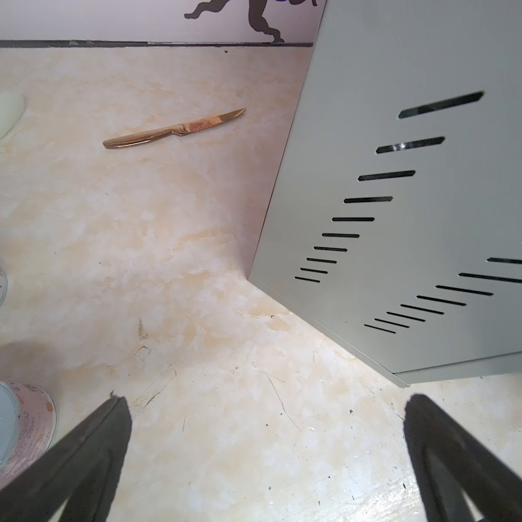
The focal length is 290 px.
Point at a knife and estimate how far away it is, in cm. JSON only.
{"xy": [173, 131], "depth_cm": 42.7}
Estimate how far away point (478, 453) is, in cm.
6.8
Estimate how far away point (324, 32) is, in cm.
11.6
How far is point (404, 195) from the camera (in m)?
0.150
